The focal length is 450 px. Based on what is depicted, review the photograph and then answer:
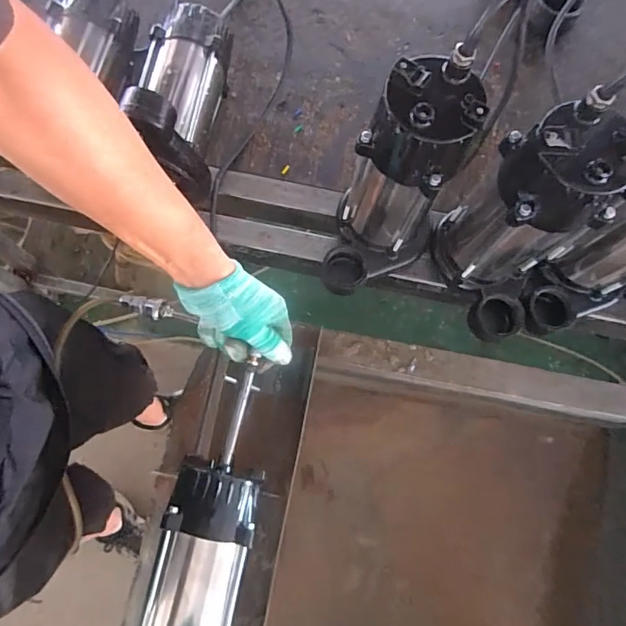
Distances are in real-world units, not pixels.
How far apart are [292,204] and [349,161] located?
0.12 m

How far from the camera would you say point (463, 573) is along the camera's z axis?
639 mm

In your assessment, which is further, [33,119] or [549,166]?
[549,166]

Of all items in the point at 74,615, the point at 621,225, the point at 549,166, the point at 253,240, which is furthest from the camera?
the point at 74,615

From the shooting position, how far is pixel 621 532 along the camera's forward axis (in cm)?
59.2

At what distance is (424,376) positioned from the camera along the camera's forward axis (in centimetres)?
55.2

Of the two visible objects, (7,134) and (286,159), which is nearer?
(7,134)

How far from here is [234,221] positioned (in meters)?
0.58

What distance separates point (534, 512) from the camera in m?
0.64

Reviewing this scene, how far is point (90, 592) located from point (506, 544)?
1013 millimetres

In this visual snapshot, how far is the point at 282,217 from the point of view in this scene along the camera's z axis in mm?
615

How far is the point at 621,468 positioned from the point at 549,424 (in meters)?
0.10

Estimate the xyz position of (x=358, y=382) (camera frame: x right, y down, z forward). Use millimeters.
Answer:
(64, 98, 634)

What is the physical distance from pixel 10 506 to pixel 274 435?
26.1 cm

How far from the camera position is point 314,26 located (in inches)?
26.75

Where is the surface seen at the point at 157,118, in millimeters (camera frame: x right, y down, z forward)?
(-154, -192, 439)

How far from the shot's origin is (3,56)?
0.29 metres

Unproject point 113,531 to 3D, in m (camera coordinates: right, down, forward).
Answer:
(-0.484, 0.528, 1.043)

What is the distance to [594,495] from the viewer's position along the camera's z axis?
619mm

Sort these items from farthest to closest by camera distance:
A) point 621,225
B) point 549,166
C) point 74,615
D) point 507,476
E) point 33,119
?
point 74,615 → point 507,476 → point 621,225 → point 549,166 → point 33,119

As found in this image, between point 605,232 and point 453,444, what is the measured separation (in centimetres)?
36.1

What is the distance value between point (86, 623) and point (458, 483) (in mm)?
1045

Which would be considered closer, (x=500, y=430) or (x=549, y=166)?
(x=549, y=166)
